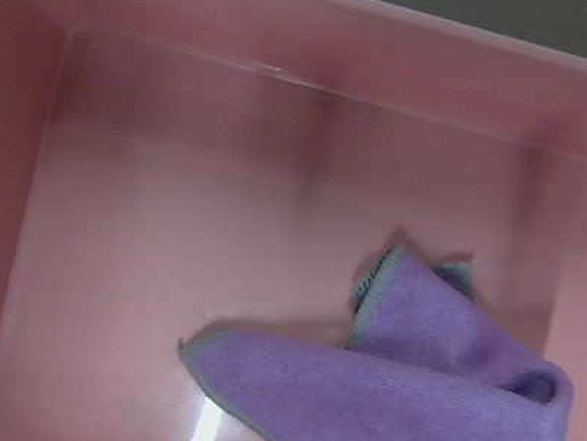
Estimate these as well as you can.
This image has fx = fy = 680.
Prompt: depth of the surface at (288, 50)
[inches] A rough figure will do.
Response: around 11 inches

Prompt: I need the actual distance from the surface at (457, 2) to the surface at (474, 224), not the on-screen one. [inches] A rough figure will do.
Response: around 4 inches

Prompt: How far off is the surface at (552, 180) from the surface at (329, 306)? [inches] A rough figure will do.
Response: around 5 inches

